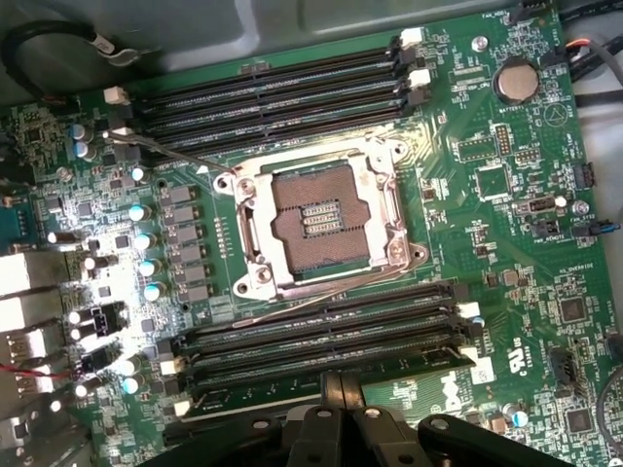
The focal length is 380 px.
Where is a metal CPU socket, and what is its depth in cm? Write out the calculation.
Position in the image: (321, 219)
Edges: (241, 234), (399, 204)
Size in pixels = √((399 - 241)² + (234 - 204)²) = 161 px
Physical size ≈ 8.3 cm
Distance = focal length · physical size / size in pixels = 380 · 8.3 / 161 = 19.6 cm
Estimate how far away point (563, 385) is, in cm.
20.1
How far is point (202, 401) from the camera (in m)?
0.190
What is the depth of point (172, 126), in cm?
20.2
